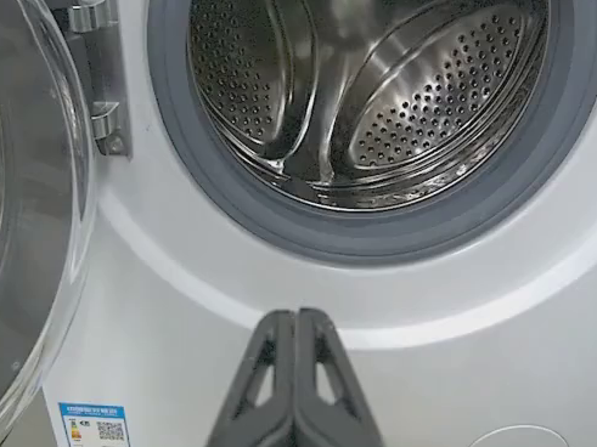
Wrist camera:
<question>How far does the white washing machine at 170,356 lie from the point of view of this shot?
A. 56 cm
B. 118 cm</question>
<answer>A.</answer>
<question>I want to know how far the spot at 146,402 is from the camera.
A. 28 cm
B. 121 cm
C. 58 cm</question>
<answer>C.</answer>
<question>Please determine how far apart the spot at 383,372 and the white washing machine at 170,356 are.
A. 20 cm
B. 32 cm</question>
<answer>A.</answer>
